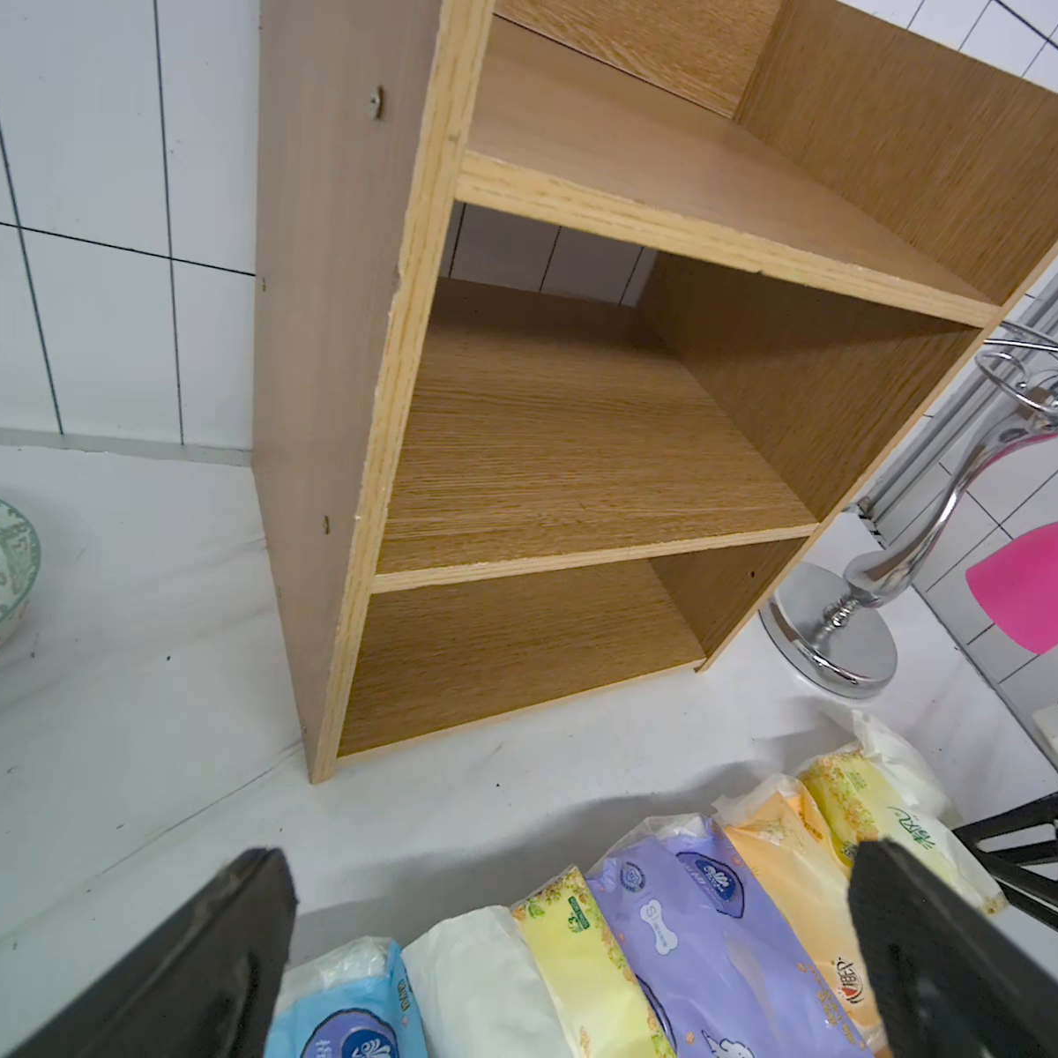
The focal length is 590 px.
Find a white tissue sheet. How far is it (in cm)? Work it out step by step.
Position in the image: (487, 1008)
Endpoints: (422, 1017), (541, 978)
Apparent size = √((541 − 422)² + (1017 − 978)²) = 125 px
Real size ≈ 5.3 cm
Distance = focal length × real size / apparent size = 590 × 5.3 / 125 = 25.0 cm
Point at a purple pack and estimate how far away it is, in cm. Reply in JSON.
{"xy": [733, 986], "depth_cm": 29.1}
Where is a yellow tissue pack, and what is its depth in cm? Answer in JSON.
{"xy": [610, 1023], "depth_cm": 27.0}
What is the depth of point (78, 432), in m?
0.457
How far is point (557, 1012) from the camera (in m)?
0.266
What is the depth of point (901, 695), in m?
0.580
